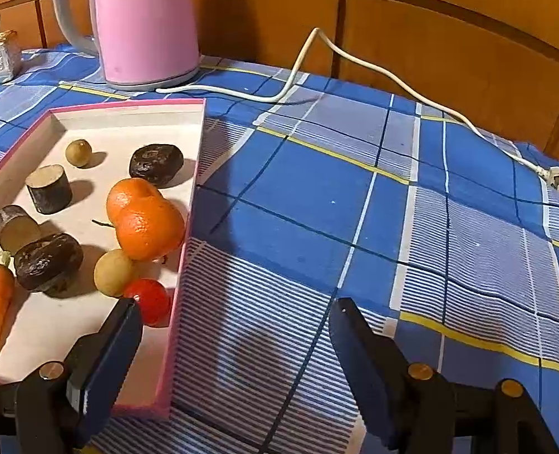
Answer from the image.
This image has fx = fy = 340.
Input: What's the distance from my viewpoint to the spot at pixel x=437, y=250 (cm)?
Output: ~25.7 centimeters
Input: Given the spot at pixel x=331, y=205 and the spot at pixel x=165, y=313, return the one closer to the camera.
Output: the spot at pixel x=165, y=313
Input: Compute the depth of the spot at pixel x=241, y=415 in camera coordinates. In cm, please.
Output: ~15.1 centimeters
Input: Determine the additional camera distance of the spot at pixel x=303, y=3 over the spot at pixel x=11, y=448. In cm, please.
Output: ~33.0 centimeters
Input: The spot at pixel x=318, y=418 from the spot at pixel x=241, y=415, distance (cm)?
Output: ~3.8 centimeters
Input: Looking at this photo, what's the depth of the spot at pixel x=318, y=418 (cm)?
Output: ~15.4 centimeters
